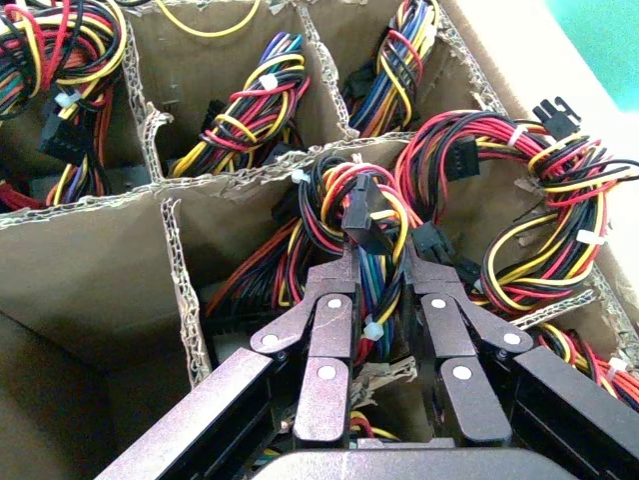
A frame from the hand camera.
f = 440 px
Comparing point column 596, row 301 and point column 94, row 148, the smaller distance from the camera belongs to point column 596, row 301.
Depth comparison of the power supply near column 362, row 215 and point column 50, row 343: the farther is point column 50, row 343.
Point column 554, row 328 has a depth from the camera of 17.1 centimetres.
